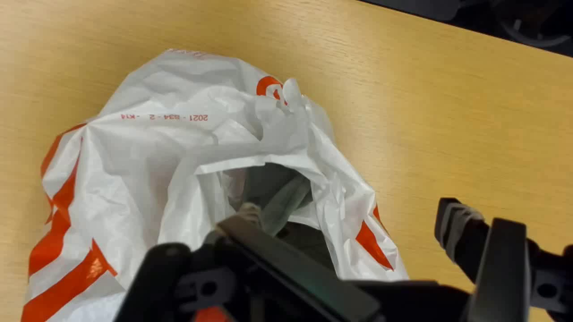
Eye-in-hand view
- Does the surface at (65, 23) sit beyond the 6 inches mark from the camera? Yes or no?
= Yes.
- What distance separates the surface at (292, 59) from the camera? Measure in inches.
= 13.5
- Please report how much more distance separates the camera from the surface at (146, 247) than from the surface at (215, 243). Measure in inches.
= 4.3
- please estimate depth for the surface at (202, 119)
Measure in inches.
= 9.1
